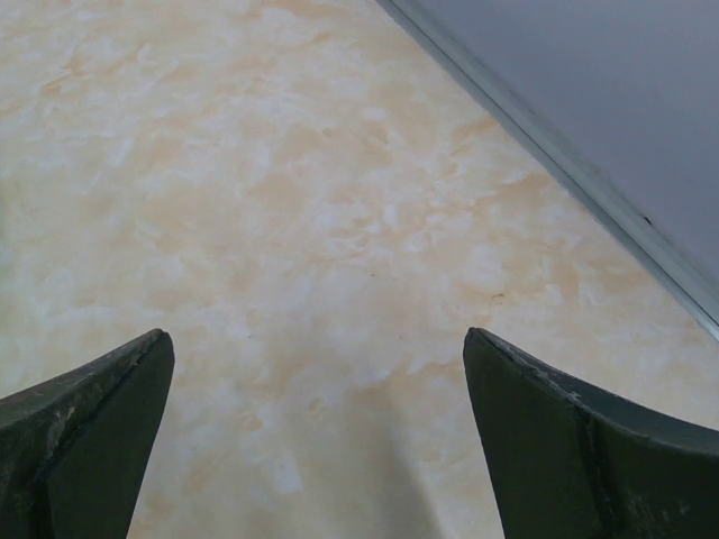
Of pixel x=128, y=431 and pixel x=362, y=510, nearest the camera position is pixel x=128, y=431.
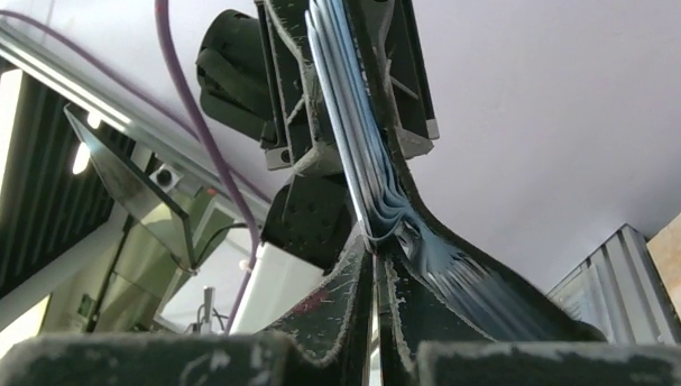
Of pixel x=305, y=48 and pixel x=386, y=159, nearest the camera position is pixel x=386, y=159.
